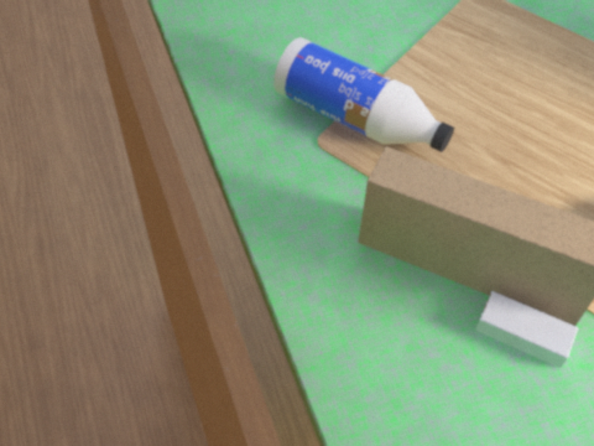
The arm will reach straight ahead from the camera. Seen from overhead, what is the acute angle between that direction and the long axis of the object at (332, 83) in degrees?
58
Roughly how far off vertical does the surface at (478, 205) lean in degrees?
90
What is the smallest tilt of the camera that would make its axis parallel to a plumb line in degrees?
35
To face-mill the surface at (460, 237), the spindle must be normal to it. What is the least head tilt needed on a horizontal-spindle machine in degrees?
0
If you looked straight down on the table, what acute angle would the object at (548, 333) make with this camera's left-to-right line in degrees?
27
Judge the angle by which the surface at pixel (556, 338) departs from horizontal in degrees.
0
